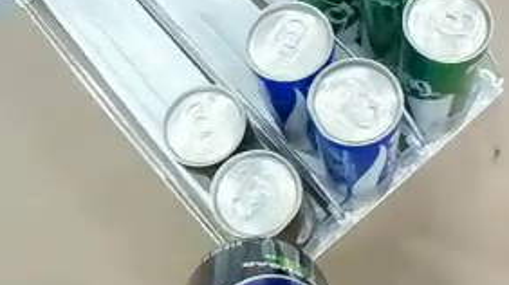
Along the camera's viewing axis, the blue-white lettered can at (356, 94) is 0.351 metres out.
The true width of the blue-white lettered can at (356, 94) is 0.047 metres.
